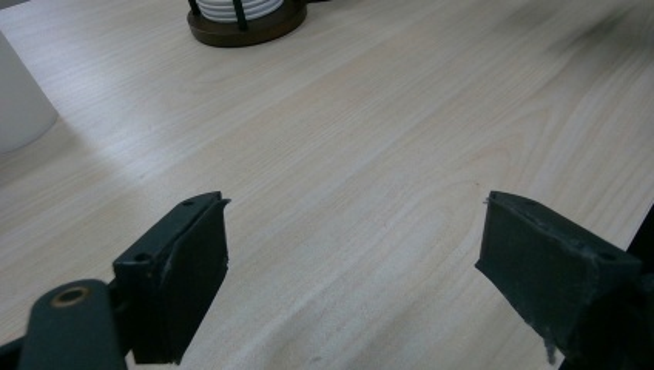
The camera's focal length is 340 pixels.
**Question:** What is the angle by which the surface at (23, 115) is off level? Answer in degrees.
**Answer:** 87

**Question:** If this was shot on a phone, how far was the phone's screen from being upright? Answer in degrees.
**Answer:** 50

